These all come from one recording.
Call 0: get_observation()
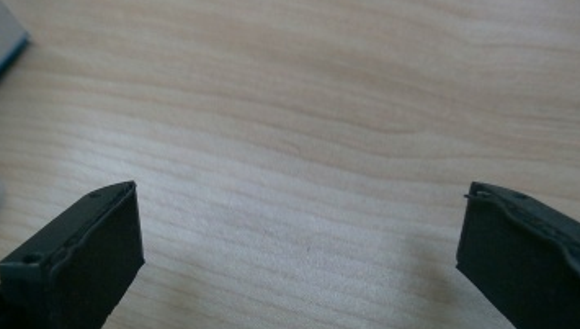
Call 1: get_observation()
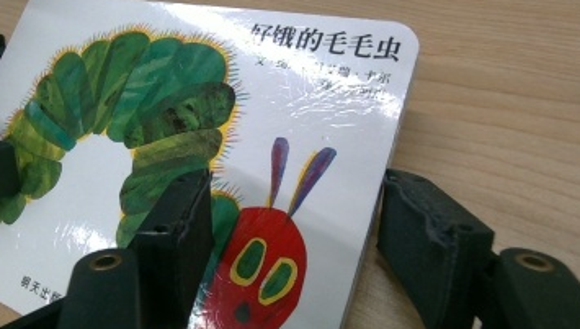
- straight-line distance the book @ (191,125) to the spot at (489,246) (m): 0.08
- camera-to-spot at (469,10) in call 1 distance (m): 0.16
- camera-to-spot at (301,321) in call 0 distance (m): 0.10
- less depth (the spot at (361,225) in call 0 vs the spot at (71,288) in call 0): spot at (71,288) in call 0
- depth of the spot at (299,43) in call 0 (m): 0.15
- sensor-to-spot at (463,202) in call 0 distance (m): 0.12
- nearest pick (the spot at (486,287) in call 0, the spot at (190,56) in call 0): spot at (486,287) in call 0
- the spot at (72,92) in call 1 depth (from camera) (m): 0.13
